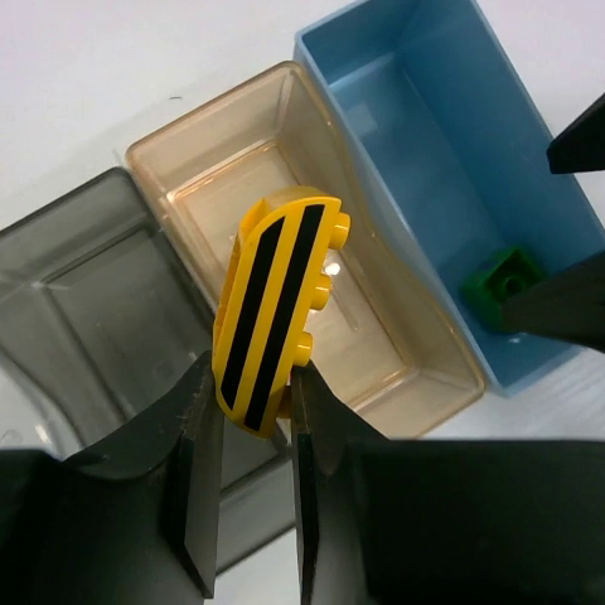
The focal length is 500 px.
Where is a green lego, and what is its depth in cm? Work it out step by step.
Location: (511, 271)
Edges: (476, 314), (531, 258)
Size in pixels = sqrt((531 - 476)^2 + (314 - 258)^2) = 78 px
Actual size: about 3.8 cm
Distance = focal length * actual size / size in pixels = 500 * 3.8 / 78 = 24.4 cm
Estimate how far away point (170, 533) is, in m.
0.076
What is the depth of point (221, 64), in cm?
26.3
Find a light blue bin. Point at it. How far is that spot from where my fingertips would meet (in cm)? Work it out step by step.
Where the fingertips would meet: pixel (259, 364), depth: about 14.9 cm
Light blue bin: pixel (446, 132), depth: about 26.4 cm
Forward = object depth - fingertip depth = 26.4 - 14.9 = 11.5 cm
Right of the fingertips: about 9.5 cm
Down from the fingertips: about -11.0 cm
Distance = sqrt(forward^2 + right^2 + down^2) = sqrt(11.5^2 + 9.5^2 + (-11.0)^2) = 18.5 cm
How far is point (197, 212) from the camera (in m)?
0.260
